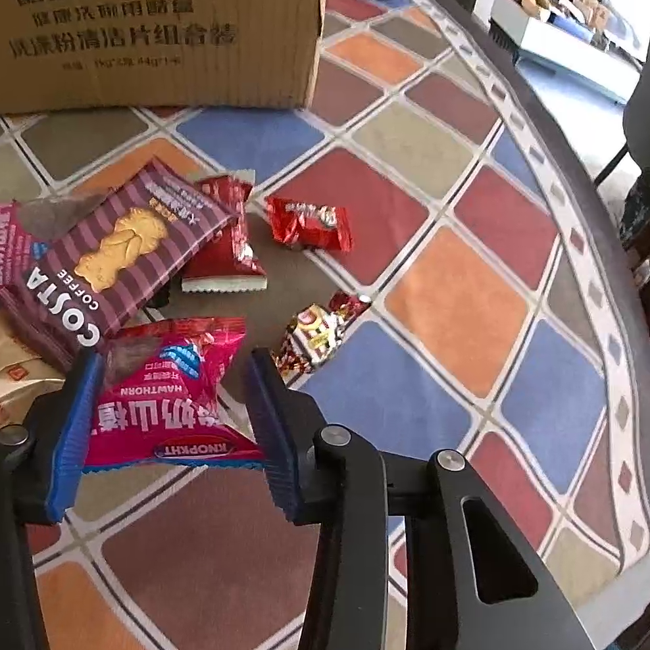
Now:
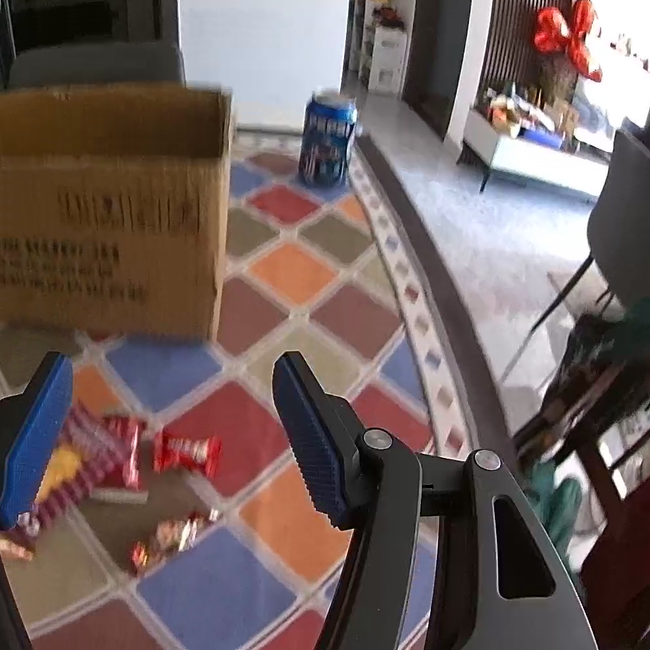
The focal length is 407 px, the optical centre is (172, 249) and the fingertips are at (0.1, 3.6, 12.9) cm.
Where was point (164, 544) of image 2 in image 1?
[308, 343]
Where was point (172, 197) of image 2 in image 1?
out of view
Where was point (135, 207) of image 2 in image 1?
out of view
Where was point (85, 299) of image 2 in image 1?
[152, 55]
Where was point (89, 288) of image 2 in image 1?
[158, 35]
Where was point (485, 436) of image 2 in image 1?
[601, 246]
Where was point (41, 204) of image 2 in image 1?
out of view
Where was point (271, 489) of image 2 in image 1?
[416, 272]
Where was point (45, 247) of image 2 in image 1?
out of view
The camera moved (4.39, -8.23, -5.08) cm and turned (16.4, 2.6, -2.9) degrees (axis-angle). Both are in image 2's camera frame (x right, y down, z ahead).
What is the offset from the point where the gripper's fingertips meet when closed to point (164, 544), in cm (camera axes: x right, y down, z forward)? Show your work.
Same point in image 1: (308, 343)
Lens distortion: large, but it mostly cancels out here
With the camera's turn undone = (308, 343) rotated by (-16.4, -2.6, 2.9) degrees = (294, 483)
Parallax in x = 294 − 164 = 130 px
Pixels from centre = 294 − 172 = 122 px
Depth = (focal length × move right − pixels from centre × move ahead) / parallax = (407 × 4.39 − 122 × (-5.08)) / 130 = (1786.73 − (-619.76)) / 130 = 2406.49 / 130 = 18.5 cm
Right of the camera ≈ -0.5 cm
Down from the camera ≈ 16.7 cm
Offset = (right, down, depth) − fingertips = (-0.5, 16.7, 18.5) − (0.1, 3.6, 12.9) = (-0.6, 13.1, 5.6) cm
Between the fingers? no
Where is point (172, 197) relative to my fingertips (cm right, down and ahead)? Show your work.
Same point in image 1: out of view, so can't triangulate
Depth by eye ≈ 21.3 cm
Right of the camera = (x − centre x) × depth / focal length = (172 − 172) × 21.3 / 407 = 0.0 cm
Down from the camera = (y − centre y) × depth / focal length = (197 − 249) × 21.3 / 407 = -2.7 cm
Offset = (right, down, depth) − fingertips = (0.0, -2.7, 21.3) − (0.1, 3.6, 12.9) = (-0.1, -6.3, 8.4) cm
Between the fingers? no
